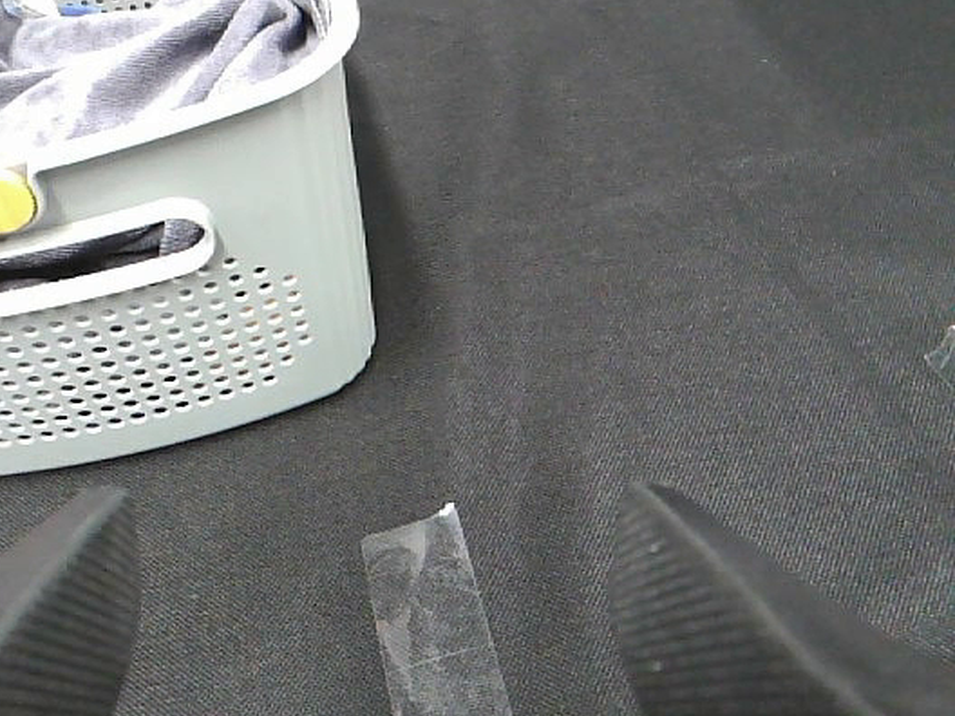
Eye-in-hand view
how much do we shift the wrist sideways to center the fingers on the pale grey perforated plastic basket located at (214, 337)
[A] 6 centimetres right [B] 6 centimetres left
B
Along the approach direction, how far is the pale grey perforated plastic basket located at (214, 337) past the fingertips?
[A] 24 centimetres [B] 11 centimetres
A
